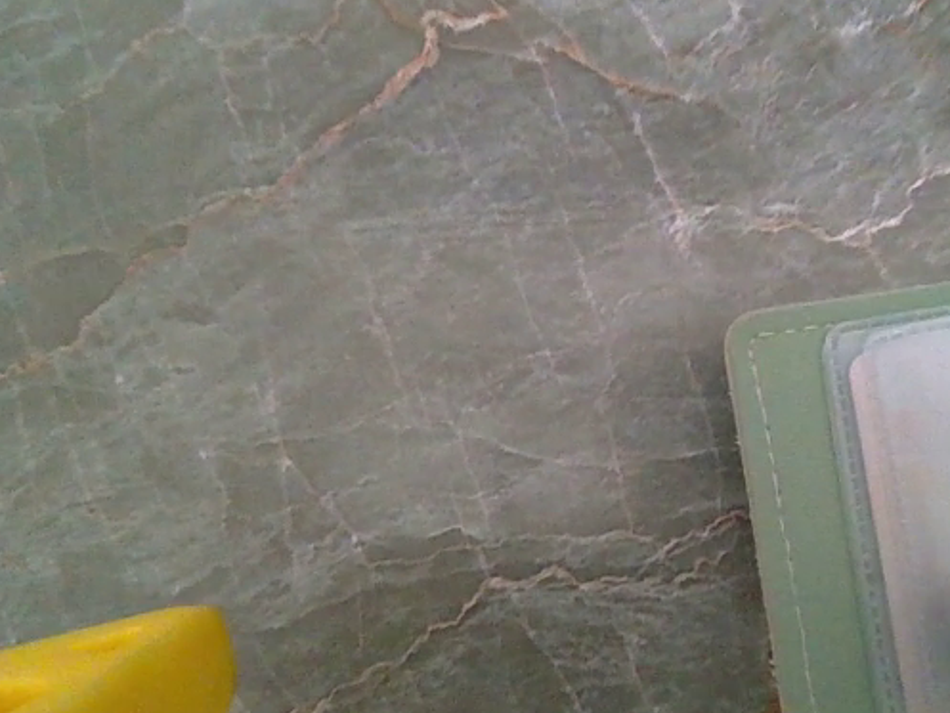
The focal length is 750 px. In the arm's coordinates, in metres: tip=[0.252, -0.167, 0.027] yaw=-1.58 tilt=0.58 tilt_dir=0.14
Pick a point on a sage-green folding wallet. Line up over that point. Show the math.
Sage-green folding wallet: at (832, 658)
Going straight down, the gripper lands at: (609, 594)
Gap right in the picture ≈ 0.030 m
Gap up in the picture ≈ -0.007 m
Picture right, in the arm's axes = (cos(yaw), sin(yaw)) = (cos(-1.58), sin(-1.58)) = (-0.009, -1.000)
Picture up, in the arm's axes = (-sin(yaw), cos(yaw)) = (1.000, -0.009)
Move = gap right * picture right + gap up * picture up = 0.030 * (-0.009, -1.000) + (-0.007) * (1.000, -0.009) = (-0.007, -0.030) m
New position = tip + move = (0.252, -0.167) + (-0.007, -0.030) = (0.245, -0.197) m
Distance to move = sqrt((-0.007)^2 + (-0.030)^2) = 0.031 m
Lined up already (within 0.02 m)? 0.031 >= 0.02, so no
